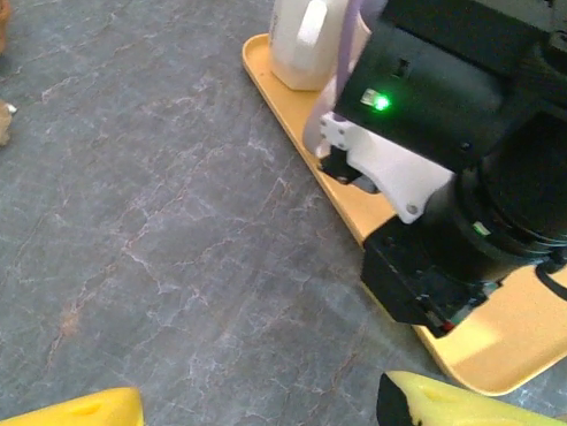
Who is nearer to the camera, point <354, 128> or point <507, 324>?
Point <354, 128>.

how far apart point <507, 324> and point <166, 184>
(Unit: mm)
Approximately 285 mm.

Say how far point <519, 320> is from point <435, 156>. (Unit: mm)
Approximately 234 mm.

How much distance separates the camera from point <299, 348>? (Unit: mm)
Approximately 308 mm.

Along the viewing direction, how far away is point <166, 184>? (Unit: mm)
Approximately 356 mm.

